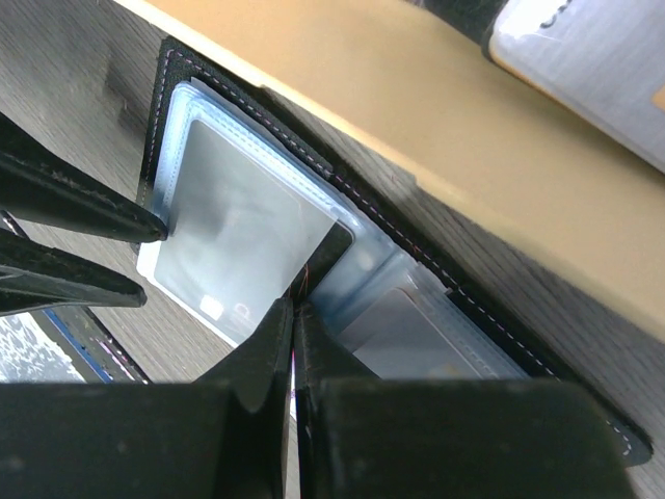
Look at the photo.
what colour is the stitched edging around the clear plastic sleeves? it's black with pale stitching.
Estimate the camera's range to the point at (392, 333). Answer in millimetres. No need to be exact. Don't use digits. One hundred twenty millimetres
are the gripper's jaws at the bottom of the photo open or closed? they look closed, with the tips right next to each other.
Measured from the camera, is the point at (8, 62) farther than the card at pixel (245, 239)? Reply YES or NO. YES
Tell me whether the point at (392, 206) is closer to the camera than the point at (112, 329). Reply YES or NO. YES
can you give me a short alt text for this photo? black gripper jaws reach over an open wallet-like holder with clear plastic sleeves on a grey wood-look surface.
